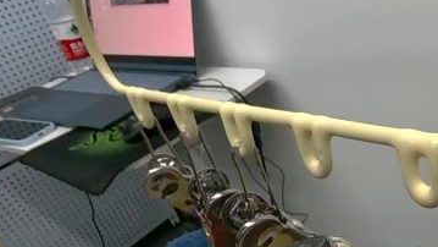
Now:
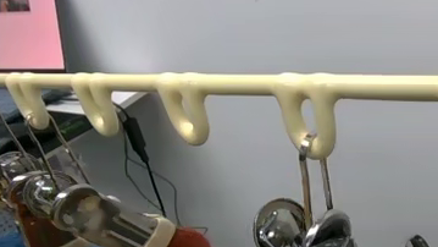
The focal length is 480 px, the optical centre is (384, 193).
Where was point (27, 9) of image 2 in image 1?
[166, 1]
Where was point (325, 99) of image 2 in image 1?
moved
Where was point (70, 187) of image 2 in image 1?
moved
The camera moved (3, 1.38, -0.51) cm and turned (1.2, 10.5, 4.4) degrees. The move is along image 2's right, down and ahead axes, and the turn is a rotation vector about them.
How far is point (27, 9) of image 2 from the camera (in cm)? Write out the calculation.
Match in image 1: (166, 1)
Lens distortion: too large to triangulate
Depth: about 99.6 cm
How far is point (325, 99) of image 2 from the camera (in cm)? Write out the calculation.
Match in image 1: it moved, so can't triangulate
Depth: about 12.8 cm
